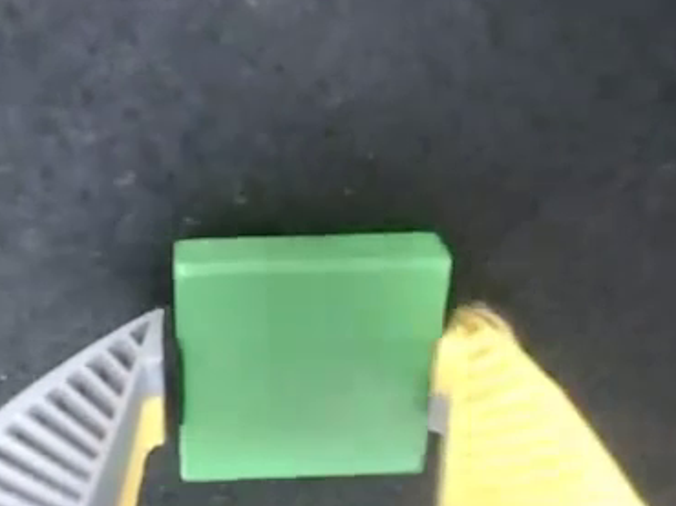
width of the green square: 3.3 cm
